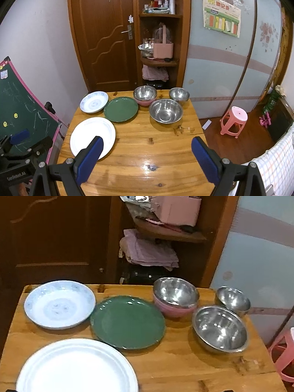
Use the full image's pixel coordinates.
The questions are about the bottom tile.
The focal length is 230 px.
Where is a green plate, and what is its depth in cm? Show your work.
Pixel: (127, 322)
Endpoints: (90, 323), (165, 323)
Size in pixels = 165 - 90 = 75 px
Physical size ≈ 17.9 cm
Depth = focal length * physical size / size in pixels = 230 * 17.9 / 75 = 54.9 cm
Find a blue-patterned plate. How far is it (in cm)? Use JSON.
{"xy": [59, 304], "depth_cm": 58.4}
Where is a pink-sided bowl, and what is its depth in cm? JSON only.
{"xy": [176, 296], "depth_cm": 59.4}
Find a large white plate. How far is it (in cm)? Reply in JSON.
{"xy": [77, 390], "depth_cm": 42.6}
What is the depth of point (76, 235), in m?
1.444
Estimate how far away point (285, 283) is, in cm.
104.6
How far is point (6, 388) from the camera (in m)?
0.414
